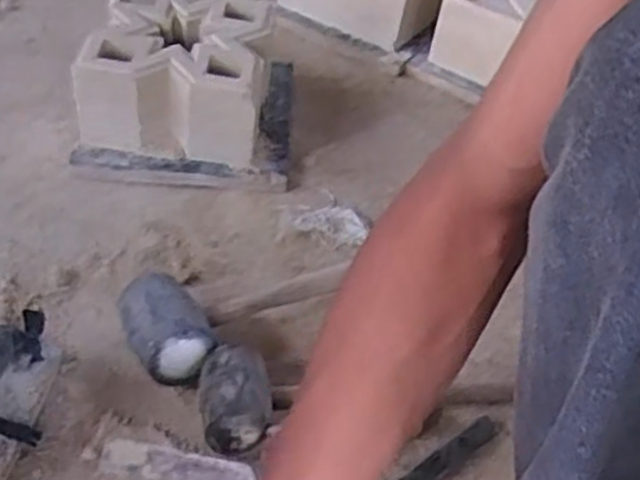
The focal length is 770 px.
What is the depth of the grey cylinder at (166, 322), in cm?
70.2
